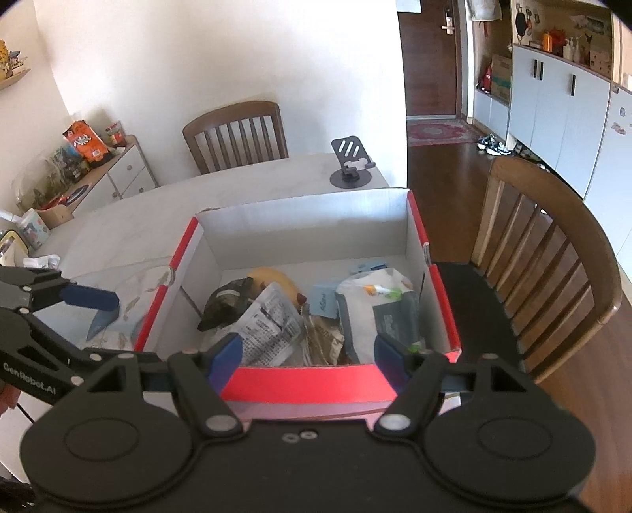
estimated depth of the spot at (341, 197):
34.0 centimetres
greater camera distance (the spot at (268, 25), the dark phone stand):
the spot at (268, 25)
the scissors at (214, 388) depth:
not in this picture
camera depth of the spot at (348, 75):
104.5 centimetres
low cabinet pixel:
(126, 170)
